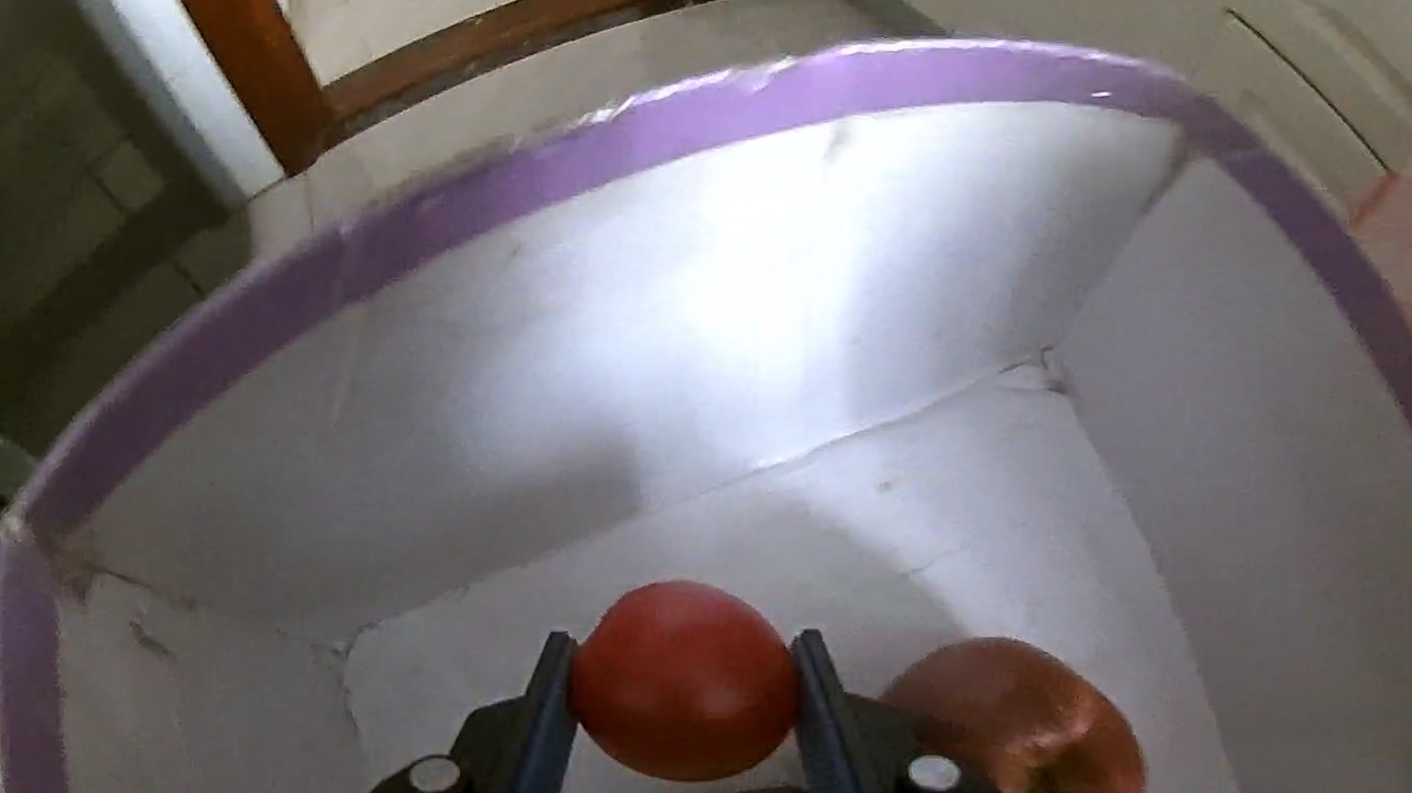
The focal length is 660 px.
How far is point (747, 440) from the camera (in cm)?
17.0
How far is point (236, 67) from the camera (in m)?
0.693
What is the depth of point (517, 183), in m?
0.081
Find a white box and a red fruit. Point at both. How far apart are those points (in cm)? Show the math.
White box: at (904, 111), depth ≈ 9.4 cm
Red fruit: at (686, 695), depth ≈ 9.8 cm
Gap in the image plane ≈ 10.3 cm
Depth gap = 9.8 − 9.4 = 0.4 cm
Total distance = √(gap in the image plane² + depth gap²) = √(10.3² + 0.4²) = 10.3 cm
